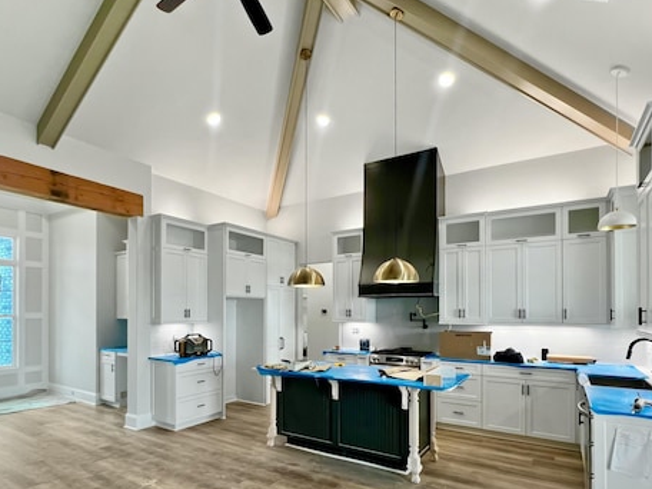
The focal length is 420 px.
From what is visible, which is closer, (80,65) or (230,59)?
(80,65)

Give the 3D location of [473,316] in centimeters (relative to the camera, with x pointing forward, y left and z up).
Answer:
(568, -190, -95)

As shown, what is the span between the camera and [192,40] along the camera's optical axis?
4.51 meters

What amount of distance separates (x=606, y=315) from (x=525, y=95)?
8.59ft

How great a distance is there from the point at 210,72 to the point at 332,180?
2815mm

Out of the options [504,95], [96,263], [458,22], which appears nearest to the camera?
[458,22]

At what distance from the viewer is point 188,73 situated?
4.84 m

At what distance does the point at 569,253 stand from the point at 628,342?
1191 millimetres

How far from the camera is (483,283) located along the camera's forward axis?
5.65 meters

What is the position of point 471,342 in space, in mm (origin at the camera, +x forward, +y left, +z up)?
(5511, -1812, -1249)

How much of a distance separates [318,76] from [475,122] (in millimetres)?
2108

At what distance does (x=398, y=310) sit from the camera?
6.61 metres

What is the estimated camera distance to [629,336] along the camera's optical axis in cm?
517

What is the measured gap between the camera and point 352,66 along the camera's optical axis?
17.6 feet

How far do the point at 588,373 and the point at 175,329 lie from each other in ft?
16.4

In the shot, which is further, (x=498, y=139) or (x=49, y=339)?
(x=49, y=339)

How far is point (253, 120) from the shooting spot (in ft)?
19.6

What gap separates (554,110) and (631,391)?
3.01 m

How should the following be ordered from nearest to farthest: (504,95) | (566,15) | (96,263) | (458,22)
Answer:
(566,15) → (458,22) → (504,95) → (96,263)

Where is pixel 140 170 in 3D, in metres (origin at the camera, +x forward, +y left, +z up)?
(5.61, 2.55, 1.01)

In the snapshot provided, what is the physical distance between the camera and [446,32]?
430 cm

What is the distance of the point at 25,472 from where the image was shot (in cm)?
379
